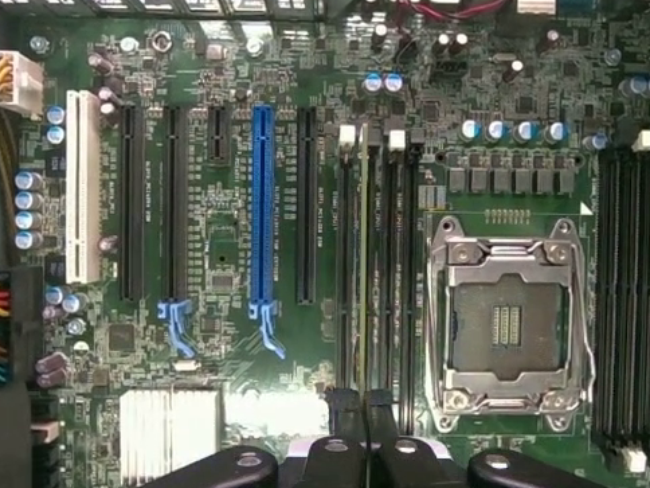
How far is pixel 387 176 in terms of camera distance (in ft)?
0.817

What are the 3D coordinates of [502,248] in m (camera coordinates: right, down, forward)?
(0.084, 0.002, 0.247)

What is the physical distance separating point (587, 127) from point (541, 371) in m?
0.120

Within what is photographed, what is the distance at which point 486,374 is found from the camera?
0.249 metres

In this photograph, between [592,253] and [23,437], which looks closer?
[23,437]

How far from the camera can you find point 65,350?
0.254m

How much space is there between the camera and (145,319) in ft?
0.833

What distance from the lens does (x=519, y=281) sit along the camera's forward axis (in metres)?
0.249

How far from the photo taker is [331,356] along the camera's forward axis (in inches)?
9.99

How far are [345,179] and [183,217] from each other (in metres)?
0.079

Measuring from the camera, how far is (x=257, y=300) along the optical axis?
0.803 ft

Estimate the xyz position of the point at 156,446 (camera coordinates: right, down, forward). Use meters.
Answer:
(-0.078, 0.094, 0.246)

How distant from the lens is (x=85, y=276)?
0.239 metres

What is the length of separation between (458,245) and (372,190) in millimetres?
48

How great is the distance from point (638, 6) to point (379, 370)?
0.673 ft

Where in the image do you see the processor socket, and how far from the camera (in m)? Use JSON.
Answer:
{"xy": [511, 323], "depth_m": 0.250}
